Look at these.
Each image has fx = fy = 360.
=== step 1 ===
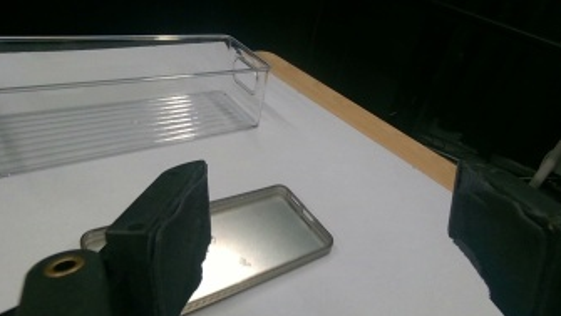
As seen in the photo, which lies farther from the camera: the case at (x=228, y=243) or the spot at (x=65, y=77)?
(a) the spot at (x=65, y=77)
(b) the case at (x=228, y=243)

a

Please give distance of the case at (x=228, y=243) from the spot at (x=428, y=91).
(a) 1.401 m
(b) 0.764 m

a

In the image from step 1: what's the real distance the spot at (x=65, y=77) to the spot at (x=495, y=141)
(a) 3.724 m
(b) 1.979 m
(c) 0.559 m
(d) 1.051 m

b

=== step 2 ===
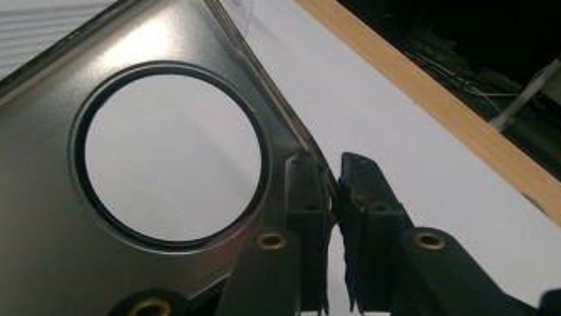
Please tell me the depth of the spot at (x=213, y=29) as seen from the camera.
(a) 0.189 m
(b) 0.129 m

b

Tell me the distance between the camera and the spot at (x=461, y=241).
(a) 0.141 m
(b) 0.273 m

b

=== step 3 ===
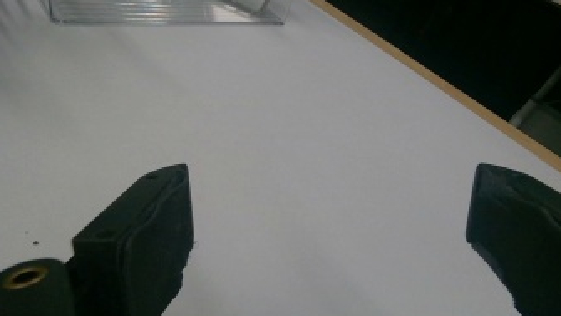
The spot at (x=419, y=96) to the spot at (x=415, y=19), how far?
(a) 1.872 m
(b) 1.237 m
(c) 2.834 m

b

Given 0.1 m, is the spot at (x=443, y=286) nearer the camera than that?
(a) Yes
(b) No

b

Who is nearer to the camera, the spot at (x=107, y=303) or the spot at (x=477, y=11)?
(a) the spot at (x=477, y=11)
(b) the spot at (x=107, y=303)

b

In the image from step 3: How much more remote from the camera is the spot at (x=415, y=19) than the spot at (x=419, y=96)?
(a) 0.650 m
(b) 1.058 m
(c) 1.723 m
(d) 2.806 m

b

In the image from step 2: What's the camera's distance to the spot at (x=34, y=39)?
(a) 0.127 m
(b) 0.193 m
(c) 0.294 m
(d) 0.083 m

c

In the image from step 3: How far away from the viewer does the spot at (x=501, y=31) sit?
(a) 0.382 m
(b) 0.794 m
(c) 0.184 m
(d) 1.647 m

d

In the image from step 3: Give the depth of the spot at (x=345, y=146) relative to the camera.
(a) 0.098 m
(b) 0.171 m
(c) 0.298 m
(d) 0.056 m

c

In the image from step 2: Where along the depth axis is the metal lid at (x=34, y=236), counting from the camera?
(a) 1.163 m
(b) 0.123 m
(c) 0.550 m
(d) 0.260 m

b

